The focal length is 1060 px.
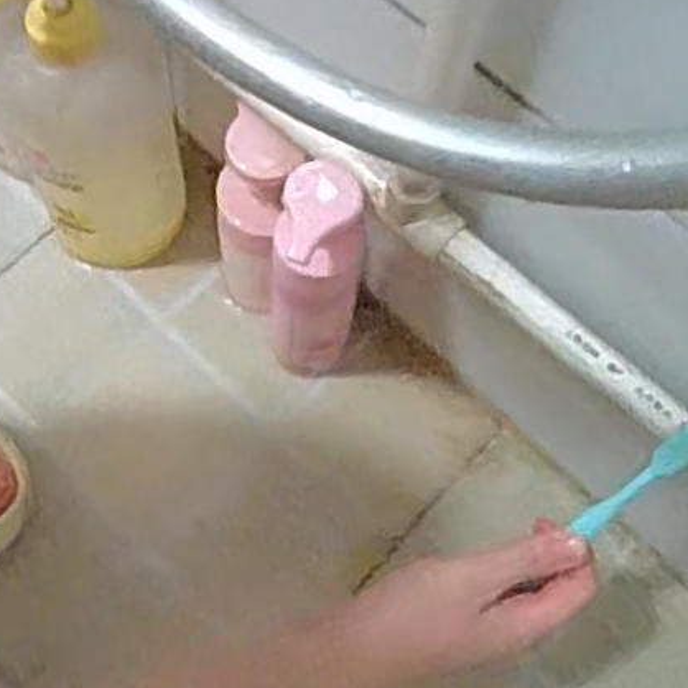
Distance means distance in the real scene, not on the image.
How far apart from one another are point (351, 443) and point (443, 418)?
0.191 feet

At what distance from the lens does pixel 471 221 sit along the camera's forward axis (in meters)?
0.49

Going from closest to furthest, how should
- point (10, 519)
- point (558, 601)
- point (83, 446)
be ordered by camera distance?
point (558, 601), point (10, 519), point (83, 446)

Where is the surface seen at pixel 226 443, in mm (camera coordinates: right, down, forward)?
(-72, 60, 649)

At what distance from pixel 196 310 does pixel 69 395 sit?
9.4 cm

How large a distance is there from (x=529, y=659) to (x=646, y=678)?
63 millimetres

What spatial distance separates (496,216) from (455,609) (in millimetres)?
177

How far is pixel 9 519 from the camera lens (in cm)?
57.9

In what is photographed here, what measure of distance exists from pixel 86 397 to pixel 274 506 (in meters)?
0.13

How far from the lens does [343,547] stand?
0.63 metres

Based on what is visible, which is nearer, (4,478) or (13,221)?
(4,478)

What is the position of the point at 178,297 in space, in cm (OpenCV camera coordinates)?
(-10.5, -3.0, 66.9)

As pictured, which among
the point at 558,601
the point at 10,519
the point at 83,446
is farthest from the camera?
the point at 83,446

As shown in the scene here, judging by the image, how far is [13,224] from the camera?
0.68m

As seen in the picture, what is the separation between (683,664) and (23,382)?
1.356ft

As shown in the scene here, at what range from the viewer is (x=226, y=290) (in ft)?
2.19

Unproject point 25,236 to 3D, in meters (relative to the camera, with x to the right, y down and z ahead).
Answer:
(-0.205, -0.069, 0.673)

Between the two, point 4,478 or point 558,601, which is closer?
point 558,601

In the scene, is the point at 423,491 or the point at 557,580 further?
the point at 423,491

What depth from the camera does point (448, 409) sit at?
2.140 ft

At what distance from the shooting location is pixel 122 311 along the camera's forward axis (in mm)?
664

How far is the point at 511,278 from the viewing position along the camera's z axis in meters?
0.47

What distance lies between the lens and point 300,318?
0.58 meters
